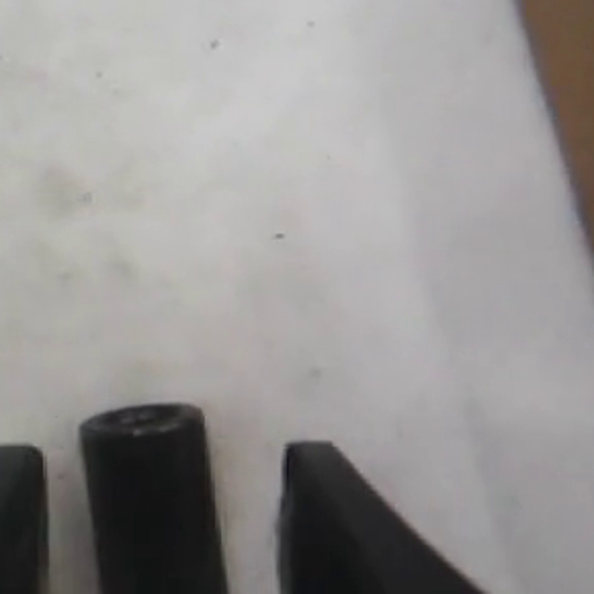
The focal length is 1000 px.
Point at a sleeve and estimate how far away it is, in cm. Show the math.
Pixel: (156, 552)
Edge pixels: (94, 552), (220, 535)
Apparent span = sqrt((220 - 94)**2 + (552 - 535)**2) = 127 px
Physical span ~ 1.7 cm
Distance = focal length * physical span / apparent span = 1000 * 1.7 / 127 = 13.4 cm
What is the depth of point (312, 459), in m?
0.110
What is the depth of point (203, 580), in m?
0.134
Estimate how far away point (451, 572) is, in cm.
8.8
